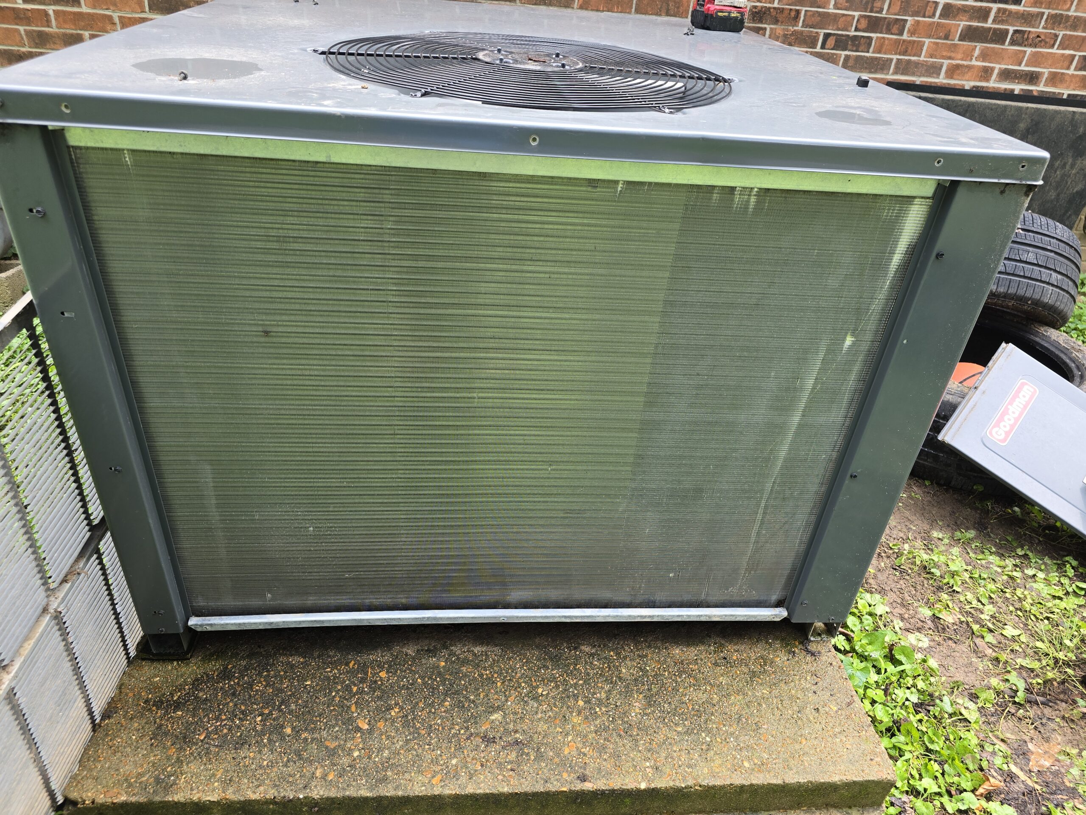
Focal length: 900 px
the fan motor hub actual length = 17cm
the vertical corner post of unit at x=904, y=390 distance from the fan motor hub at x=530, y=60 = 77cm
the louvered metal vent panel at x=489, y=376 size along longest axis = 102cm
the metal base rail max extent = 95cm
the black fan grille wire longest dimension = 62cm
distance camera to the fan motor hub = 144cm
the louvered metal vent panel at x=489, y=376 or the metal base rail in front = the louvered metal vent panel
